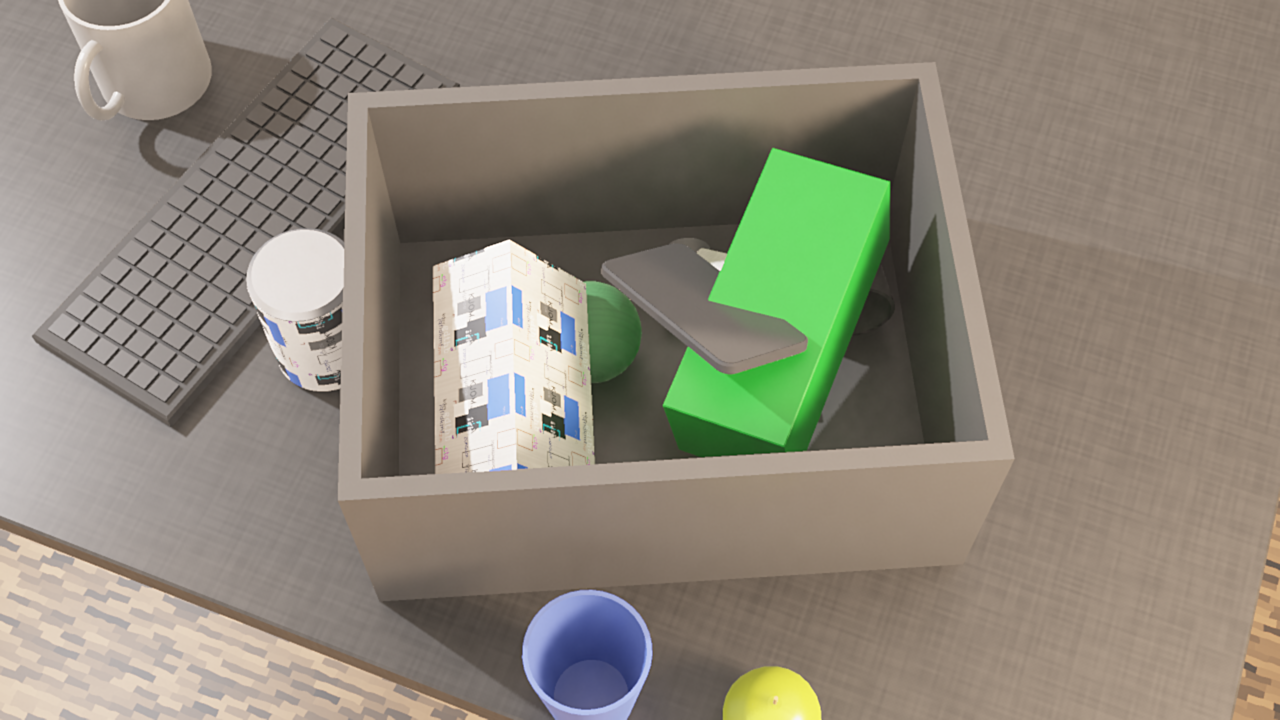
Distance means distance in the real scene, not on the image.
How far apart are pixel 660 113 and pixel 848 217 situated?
0.16 m

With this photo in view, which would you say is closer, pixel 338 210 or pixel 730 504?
pixel 730 504

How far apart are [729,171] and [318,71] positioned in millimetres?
356

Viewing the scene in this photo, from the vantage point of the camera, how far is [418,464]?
112.3 centimetres

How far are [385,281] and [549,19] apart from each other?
33.0 centimetres

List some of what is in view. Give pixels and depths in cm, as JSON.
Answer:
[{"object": "keyboard", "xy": [215, 225], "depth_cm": 120.3}, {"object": "box", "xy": [510, 364], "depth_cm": 100.0}]

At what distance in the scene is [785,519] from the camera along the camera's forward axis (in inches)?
39.34

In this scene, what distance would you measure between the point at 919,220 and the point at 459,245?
349 millimetres

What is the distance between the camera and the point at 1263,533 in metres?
1.10

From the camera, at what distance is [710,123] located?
110.7 centimetres

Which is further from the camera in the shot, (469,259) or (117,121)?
(117,121)

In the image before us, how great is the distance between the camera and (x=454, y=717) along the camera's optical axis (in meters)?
1.93

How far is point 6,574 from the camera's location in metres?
2.02

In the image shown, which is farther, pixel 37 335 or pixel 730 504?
pixel 37 335

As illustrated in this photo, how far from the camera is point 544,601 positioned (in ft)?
3.54

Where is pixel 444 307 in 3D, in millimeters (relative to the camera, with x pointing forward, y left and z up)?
(1045, 129, 35)

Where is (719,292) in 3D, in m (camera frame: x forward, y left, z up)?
(1.027, -0.051, 0.044)

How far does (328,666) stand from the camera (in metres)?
1.96
